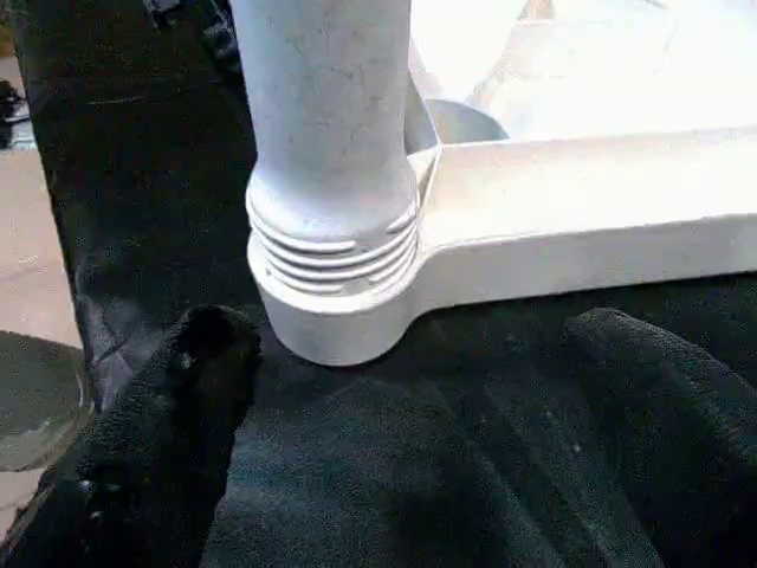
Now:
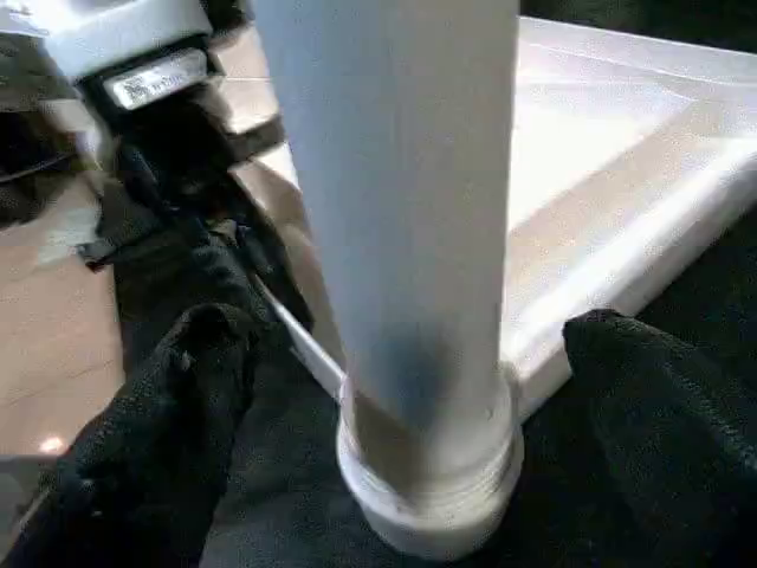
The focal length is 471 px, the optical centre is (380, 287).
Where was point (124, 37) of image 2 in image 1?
out of view
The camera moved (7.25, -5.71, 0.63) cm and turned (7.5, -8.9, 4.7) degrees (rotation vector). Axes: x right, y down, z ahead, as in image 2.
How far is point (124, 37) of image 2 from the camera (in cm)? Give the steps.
Same point in image 1: out of view, so can't triangulate
Depth: about 17.9 cm
